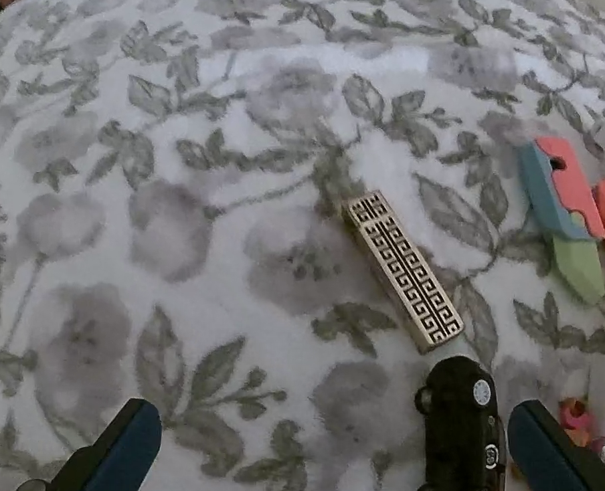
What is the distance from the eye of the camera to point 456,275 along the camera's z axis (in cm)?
19.5

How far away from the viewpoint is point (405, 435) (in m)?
0.160

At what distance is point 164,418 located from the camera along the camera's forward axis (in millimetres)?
167

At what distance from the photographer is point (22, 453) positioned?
6.12 inches

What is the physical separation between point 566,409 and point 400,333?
90mm

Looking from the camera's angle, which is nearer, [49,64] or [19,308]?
[19,308]

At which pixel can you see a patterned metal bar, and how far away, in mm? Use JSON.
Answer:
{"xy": [403, 273], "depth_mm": 180}

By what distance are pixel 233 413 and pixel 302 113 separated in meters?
0.176

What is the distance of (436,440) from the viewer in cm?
14.9

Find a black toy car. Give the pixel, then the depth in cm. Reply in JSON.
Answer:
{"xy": [462, 445], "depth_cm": 13.4}

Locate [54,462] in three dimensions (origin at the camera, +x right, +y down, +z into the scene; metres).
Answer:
(-0.125, 0.102, 0.155)

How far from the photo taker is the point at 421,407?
0.161 meters

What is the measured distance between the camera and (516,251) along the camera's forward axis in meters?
0.200

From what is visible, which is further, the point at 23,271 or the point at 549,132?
the point at 549,132

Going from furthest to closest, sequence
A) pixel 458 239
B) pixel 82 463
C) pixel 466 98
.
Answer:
pixel 466 98, pixel 458 239, pixel 82 463

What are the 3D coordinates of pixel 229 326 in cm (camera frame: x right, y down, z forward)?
(-3.4, 3.7, 18.6)

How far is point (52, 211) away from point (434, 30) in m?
0.310

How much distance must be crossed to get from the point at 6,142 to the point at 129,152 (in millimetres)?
129

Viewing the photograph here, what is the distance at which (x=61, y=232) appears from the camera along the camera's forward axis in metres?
0.213
